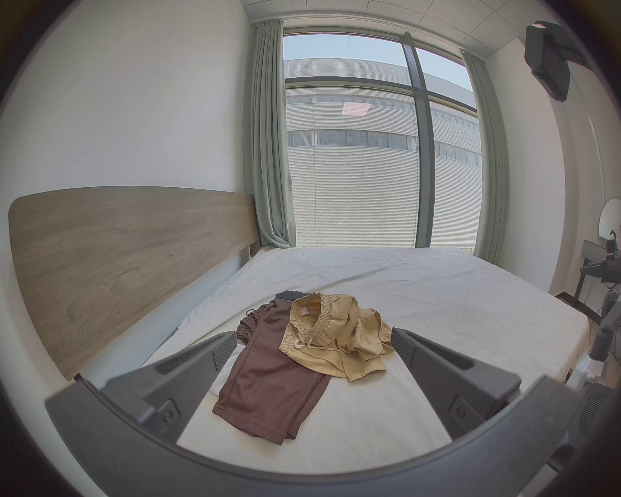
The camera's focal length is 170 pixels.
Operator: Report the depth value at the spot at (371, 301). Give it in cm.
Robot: 65.5 cm
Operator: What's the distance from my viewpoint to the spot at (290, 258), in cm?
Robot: 119.0 cm
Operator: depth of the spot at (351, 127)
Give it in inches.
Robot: 52.5 in
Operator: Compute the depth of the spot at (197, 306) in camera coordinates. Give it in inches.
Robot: 24.0 in
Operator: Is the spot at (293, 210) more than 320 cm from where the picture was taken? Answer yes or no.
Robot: No
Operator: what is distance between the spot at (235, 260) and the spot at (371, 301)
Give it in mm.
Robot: 936 mm
